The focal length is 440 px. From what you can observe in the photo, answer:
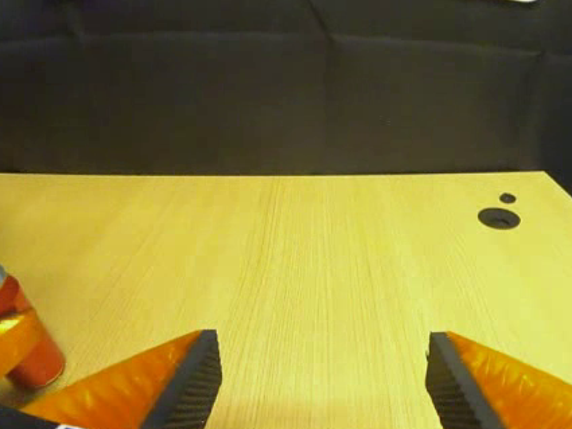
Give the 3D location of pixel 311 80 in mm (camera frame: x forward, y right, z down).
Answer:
(566, 34, -211)

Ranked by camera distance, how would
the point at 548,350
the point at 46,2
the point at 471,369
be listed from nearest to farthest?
the point at 471,369 → the point at 548,350 → the point at 46,2

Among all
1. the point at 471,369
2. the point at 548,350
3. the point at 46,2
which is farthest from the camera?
the point at 46,2

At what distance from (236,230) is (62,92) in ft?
1.20

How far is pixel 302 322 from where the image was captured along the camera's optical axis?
0.41m

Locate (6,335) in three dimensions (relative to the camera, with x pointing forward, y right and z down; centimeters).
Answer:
(24.0, -19.5, 10.1)

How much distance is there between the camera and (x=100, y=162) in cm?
65.6

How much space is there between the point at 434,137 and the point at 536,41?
0.795 ft

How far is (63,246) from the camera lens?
50.6cm

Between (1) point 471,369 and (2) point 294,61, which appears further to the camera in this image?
(2) point 294,61

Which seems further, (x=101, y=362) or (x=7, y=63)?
(x=7, y=63)

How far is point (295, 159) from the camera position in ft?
2.15

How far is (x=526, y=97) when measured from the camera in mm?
576

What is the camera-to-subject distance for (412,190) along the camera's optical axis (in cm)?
63.9

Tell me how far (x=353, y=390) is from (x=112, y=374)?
26.4cm

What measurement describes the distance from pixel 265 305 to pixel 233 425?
15.5 centimetres

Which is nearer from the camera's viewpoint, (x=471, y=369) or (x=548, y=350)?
(x=471, y=369)

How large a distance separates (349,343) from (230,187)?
0.35m

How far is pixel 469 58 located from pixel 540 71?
13.2 cm

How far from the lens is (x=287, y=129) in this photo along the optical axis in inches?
24.39

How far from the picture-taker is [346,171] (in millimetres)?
672

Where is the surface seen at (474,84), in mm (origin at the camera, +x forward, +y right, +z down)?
(565, 281, -217)

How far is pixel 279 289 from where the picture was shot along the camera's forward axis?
0.45 m
